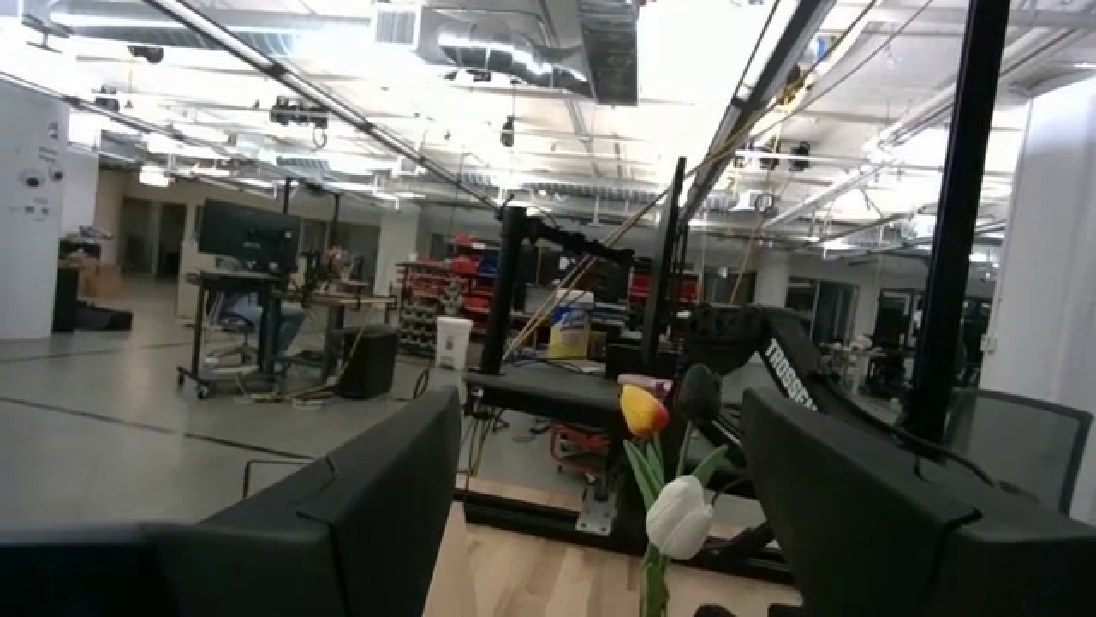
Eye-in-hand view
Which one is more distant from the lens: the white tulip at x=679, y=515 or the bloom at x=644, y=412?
bloom
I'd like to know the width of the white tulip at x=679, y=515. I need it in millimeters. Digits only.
39
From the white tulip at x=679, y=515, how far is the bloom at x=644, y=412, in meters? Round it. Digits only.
0.13
